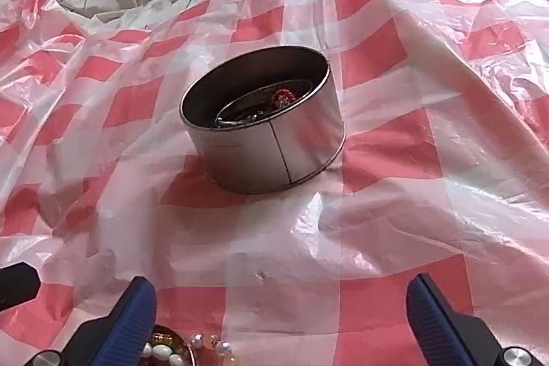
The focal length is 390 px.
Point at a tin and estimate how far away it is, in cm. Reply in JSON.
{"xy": [264, 132], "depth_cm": 20.2}
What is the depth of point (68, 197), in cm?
29.9
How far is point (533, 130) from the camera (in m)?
0.18
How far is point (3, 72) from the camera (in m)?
0.39
